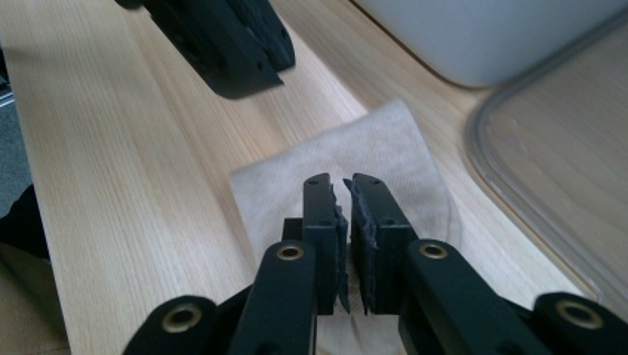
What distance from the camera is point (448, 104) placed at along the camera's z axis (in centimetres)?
17.9

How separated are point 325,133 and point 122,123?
0.395 ft

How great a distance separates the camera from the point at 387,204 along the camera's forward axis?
74 mm

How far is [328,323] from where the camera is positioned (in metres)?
0.126

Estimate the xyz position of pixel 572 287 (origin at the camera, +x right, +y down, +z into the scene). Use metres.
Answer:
(0.110, 0.047, 0.135)

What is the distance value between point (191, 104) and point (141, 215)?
0.232 feet

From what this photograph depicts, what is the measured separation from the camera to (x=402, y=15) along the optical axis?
17.8cm

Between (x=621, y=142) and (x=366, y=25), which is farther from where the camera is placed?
(x=366, y=25)

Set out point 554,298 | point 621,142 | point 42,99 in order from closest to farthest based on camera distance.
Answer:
point 554,298
point 621,142
point 42,99

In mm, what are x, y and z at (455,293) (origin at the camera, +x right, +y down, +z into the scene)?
(23, 19, 51)

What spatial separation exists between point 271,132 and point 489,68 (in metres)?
0.116

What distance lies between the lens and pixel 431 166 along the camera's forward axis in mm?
159

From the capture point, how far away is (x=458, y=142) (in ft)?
0.550

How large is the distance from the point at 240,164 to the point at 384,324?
0.103 m

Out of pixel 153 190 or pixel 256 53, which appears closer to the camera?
pixel 256 53

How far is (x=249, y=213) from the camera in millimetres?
155

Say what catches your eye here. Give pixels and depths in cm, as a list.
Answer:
- cloth [371, 156]: 16.2 cm

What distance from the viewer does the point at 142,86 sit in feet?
0.657
